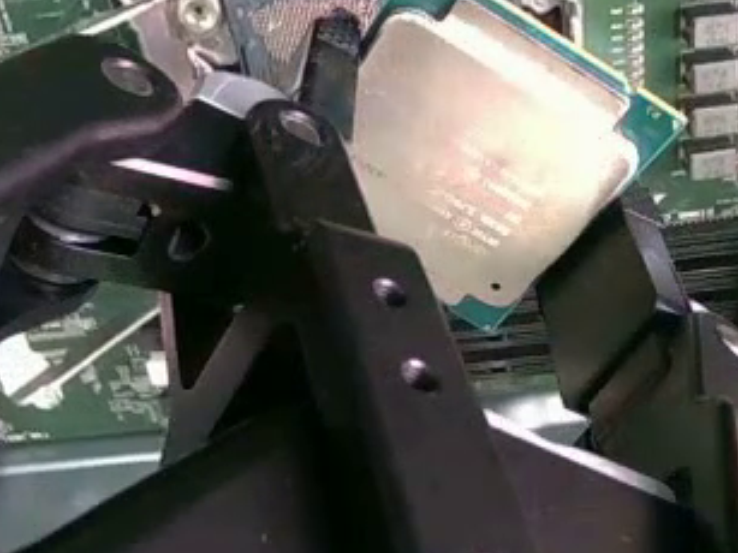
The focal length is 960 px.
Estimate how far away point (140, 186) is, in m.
0.105
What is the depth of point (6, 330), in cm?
10.1
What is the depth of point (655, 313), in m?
0.130
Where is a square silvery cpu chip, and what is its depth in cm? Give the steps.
Pixel: (491, 162)
Opposite edges: (356, 75), (585, 225)
Apparent size = √((585 - 356)² + (225 - 75)²) = 274 px
Actual size ≈ 4.2 cm
Depth = focal length · actual size / apparent size = 960 · 4.2 / 274 = 14.7 cm
